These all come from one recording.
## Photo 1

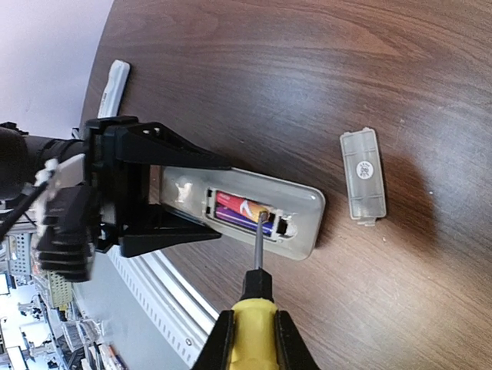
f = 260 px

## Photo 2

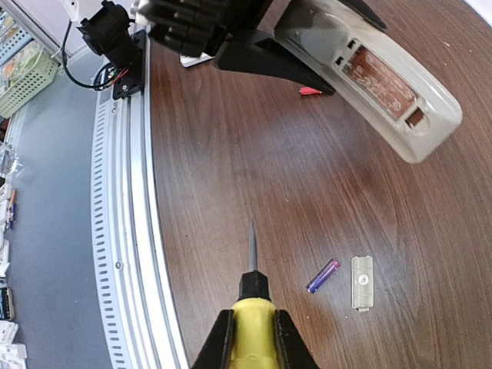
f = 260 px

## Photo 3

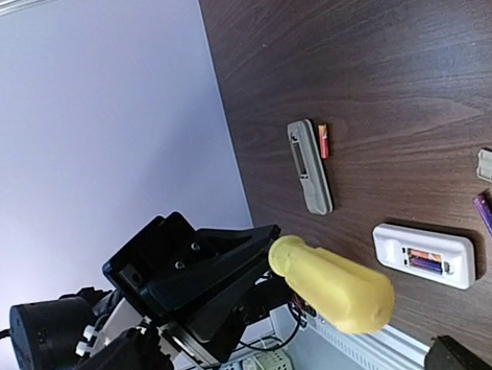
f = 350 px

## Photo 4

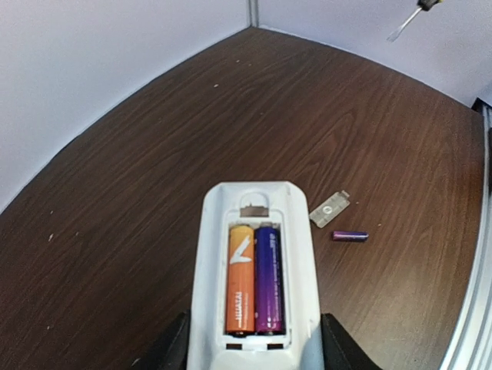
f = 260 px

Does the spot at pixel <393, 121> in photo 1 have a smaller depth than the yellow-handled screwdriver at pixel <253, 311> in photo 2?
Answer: No
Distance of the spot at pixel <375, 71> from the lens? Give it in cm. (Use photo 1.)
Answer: 14.8 cm
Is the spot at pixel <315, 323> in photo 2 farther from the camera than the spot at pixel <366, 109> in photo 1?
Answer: Yes
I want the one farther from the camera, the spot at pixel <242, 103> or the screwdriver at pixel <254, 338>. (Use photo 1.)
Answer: The spot at pixel <242, 103>
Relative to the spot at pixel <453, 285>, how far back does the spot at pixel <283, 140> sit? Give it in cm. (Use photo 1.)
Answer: 7.5 cm
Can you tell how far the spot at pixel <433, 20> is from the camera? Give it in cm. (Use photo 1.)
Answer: 11.7 cm
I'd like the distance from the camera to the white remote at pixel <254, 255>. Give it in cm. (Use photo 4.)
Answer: 10.1 cm
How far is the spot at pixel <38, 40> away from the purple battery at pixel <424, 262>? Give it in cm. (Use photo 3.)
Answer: 87.0 cm
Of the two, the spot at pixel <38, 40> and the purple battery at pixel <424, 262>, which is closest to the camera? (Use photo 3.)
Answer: The purple battery at pixel <424, 262>
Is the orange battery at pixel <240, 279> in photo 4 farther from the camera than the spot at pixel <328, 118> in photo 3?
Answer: No
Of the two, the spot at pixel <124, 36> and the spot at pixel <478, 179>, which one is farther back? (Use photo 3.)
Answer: The spot at pixel <124, 36>
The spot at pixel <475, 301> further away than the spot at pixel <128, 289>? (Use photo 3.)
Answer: Yes
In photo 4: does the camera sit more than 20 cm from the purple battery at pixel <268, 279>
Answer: No
